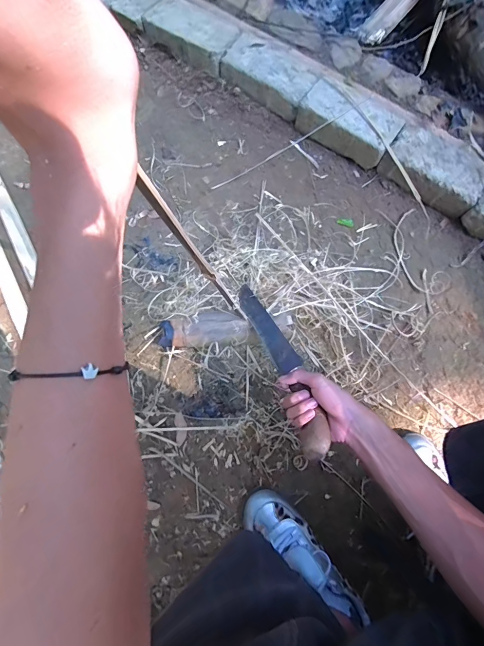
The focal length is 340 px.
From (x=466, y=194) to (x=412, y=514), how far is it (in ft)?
2.065

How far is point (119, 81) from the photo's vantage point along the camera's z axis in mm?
134

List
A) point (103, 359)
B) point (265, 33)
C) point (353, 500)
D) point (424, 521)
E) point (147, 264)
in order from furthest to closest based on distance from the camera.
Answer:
point (265, 33)
point (147, 264)
point (353, 500)
point (424, 521)
point (103, 359)

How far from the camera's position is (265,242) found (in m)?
0.712

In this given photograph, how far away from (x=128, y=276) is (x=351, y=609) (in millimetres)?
649

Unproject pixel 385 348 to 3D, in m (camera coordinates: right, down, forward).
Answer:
(0.281, 0.049, 0.672)

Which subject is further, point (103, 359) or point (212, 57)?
point (212, 57)

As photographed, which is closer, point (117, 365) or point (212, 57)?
point (117, 365)

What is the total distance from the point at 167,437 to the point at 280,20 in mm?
962

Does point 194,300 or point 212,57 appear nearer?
point 194,300

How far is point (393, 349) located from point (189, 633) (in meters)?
0.567

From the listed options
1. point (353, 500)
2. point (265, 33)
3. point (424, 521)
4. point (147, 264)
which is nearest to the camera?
point (424, 521)

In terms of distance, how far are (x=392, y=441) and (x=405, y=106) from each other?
74.0 cm

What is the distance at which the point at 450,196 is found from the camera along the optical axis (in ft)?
2.333

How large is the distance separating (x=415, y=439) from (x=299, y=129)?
0.695 m

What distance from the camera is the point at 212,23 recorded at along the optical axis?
0.776m

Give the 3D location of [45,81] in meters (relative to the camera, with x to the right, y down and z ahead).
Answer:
(-0.070, -0.086, 0.122)

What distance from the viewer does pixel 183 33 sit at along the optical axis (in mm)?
768

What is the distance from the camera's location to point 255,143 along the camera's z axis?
794mm

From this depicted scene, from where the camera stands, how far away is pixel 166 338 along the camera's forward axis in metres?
0.630

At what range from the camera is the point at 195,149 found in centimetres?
78.6

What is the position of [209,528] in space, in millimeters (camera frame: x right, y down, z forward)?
(-54, 341, 569)

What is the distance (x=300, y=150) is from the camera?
0.787 m
